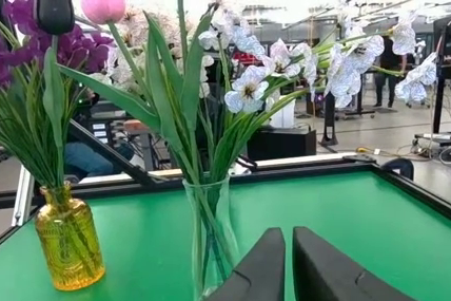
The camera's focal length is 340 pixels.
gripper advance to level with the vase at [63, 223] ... 27.7 centimeters
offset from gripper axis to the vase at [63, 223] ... left 23.6 centimeters; down 13.1 centimeters
